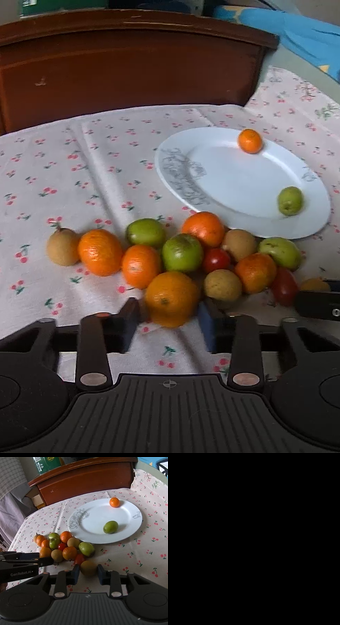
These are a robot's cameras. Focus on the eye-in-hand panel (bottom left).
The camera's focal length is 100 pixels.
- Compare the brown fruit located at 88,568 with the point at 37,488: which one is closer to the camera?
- The brown fruit located at 88,568
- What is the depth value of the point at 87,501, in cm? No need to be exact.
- Approximately 36 cm
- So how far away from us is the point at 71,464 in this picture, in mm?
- Approximately 291 mm
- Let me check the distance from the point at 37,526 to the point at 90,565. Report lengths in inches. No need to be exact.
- Approximately 12 in
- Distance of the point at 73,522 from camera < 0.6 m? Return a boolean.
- True
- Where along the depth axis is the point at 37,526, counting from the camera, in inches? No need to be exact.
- Approximately 14 in
